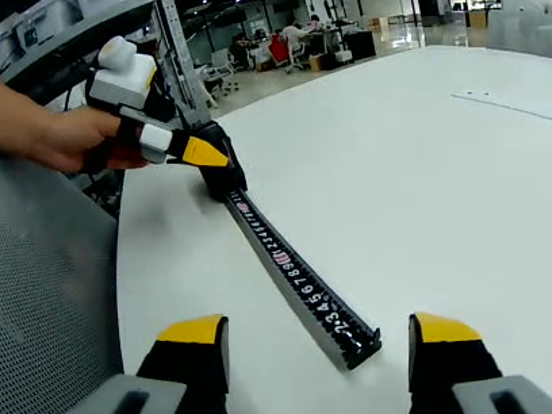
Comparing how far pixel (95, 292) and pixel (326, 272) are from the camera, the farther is pixel (95, 292).
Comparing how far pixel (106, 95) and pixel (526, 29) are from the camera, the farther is pixel (526, 29).
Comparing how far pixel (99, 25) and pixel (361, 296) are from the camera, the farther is pixel (99, 25).
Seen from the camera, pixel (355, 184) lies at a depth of 28.8 centimetres.
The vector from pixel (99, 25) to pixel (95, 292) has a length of 104.8 centimetres.
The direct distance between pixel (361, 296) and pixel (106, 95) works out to 29.4 centimetres.
